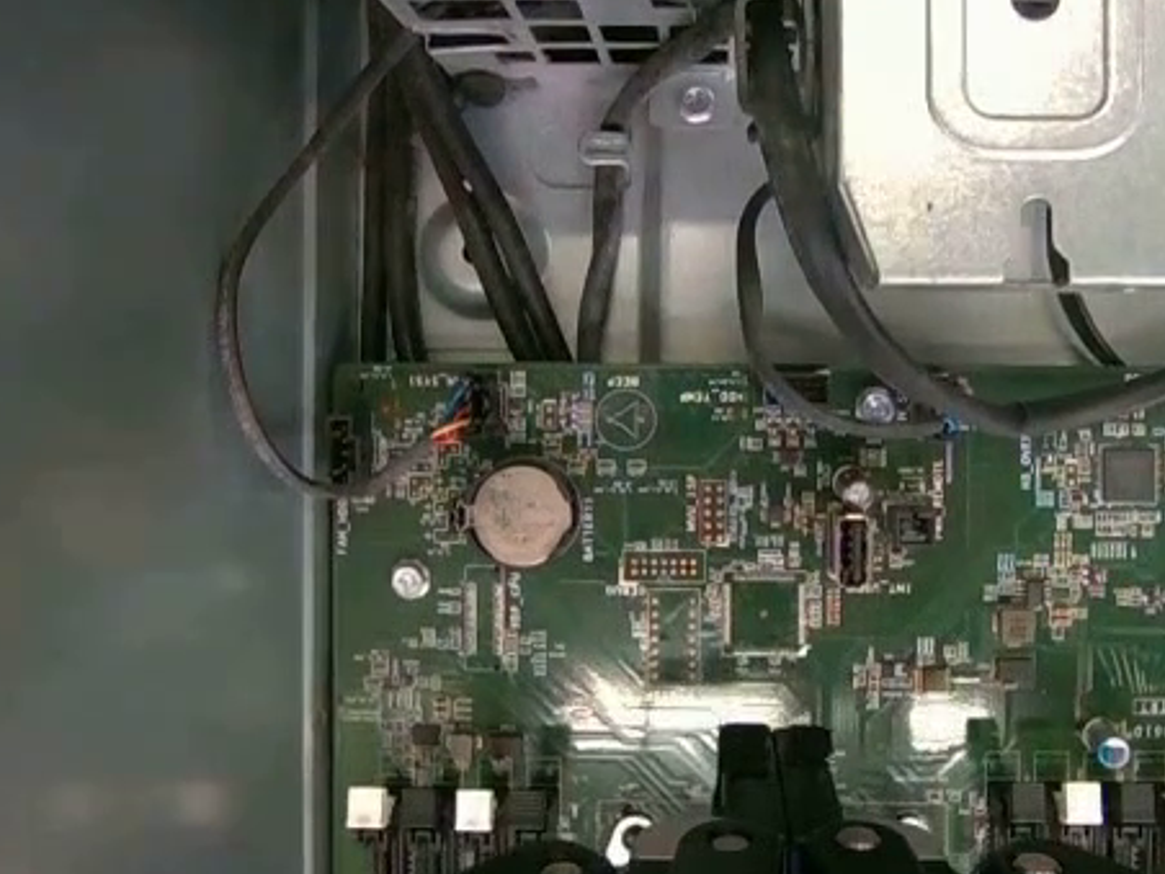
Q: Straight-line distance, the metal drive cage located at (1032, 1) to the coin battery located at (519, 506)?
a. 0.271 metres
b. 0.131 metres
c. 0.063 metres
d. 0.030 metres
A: b
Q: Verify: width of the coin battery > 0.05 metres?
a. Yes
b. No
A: b
